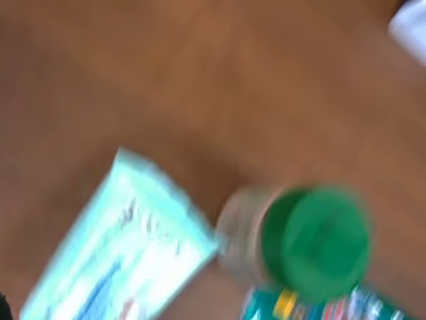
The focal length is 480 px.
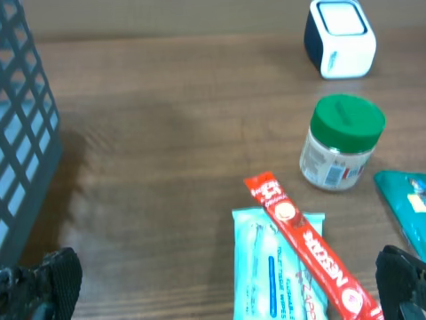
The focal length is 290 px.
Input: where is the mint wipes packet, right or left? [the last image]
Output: Right
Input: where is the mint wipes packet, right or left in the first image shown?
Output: Left
